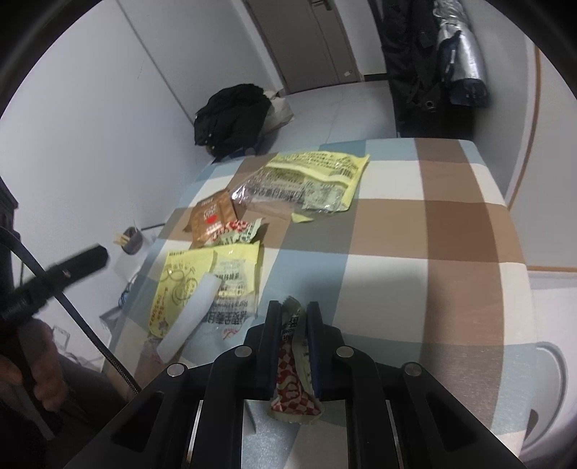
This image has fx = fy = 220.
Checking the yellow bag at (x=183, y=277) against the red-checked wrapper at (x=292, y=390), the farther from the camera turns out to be the yellow bag.
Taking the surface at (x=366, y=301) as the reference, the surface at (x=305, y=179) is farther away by 7.7 cm.
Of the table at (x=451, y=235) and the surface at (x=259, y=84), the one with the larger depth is the surface at (x=259, y=84).
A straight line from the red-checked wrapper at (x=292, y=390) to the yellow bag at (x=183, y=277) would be 17.4 cm long.
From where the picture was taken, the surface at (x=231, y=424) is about 4.4 cm away.
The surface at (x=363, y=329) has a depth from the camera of 13.9 cm.
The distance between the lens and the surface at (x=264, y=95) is 114.2 cm.
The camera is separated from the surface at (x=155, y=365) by 17.6 cm.
